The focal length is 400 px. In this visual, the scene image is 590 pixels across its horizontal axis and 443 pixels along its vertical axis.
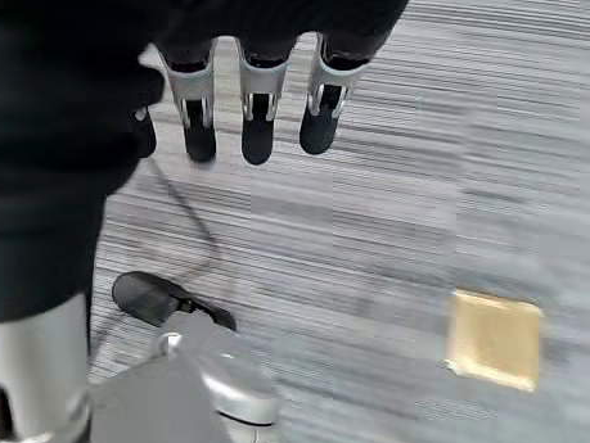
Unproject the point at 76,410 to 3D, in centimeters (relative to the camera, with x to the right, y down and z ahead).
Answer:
(-3.7, 3.2, 6.2)

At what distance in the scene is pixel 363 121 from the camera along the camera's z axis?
2.146 ft

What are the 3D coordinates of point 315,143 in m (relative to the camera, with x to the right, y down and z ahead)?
(0.008, -0.033, 0.179)

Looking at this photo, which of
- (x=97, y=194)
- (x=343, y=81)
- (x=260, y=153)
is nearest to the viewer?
(x=97, y=194)

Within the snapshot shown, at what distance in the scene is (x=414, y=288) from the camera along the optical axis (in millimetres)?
601

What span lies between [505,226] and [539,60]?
0.265 metres

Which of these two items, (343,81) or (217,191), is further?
(217,191)

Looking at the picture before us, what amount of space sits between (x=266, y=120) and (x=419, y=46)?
60.3cm

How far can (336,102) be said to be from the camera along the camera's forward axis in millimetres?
157

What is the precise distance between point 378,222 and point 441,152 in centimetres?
14.4

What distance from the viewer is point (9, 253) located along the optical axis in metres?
0.047

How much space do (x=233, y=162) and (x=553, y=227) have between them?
0.467 meters

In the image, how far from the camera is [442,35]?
0.700 m

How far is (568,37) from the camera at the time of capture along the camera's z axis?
71.4 cm

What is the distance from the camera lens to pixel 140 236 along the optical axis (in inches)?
22.83

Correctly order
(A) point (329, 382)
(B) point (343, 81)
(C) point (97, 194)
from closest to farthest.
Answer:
(C) point (97, 194), (B) point (343, 81), (A) point (329, 382)

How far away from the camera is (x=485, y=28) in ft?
2.329

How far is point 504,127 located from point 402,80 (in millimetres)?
163

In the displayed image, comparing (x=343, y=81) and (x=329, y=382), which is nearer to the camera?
(x=343, y=81)

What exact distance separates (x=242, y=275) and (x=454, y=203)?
0.324 m

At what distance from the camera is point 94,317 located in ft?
1.795

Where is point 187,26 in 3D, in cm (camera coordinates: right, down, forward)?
(-1.7, -3.0, 6.4)

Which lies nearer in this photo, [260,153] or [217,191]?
[260,153]
